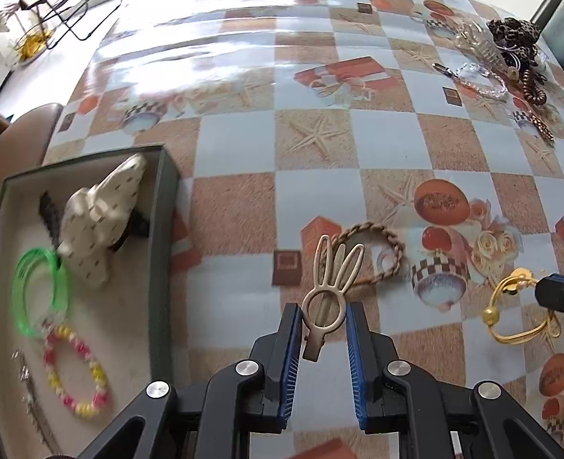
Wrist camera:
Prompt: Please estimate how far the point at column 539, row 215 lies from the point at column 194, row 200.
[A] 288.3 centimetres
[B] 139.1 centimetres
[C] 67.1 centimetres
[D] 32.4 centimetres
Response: D

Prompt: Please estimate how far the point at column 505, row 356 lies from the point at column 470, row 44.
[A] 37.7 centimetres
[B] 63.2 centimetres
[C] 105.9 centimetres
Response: A

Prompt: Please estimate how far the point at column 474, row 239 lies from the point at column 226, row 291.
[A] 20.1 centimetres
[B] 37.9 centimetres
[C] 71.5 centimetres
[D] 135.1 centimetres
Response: A

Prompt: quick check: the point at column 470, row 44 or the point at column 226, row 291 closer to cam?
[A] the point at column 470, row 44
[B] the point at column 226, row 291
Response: B

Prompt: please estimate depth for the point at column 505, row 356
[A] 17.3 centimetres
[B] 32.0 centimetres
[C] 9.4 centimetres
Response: A

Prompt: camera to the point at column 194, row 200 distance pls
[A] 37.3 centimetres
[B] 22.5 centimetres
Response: B

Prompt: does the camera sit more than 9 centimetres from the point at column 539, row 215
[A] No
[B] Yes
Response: B

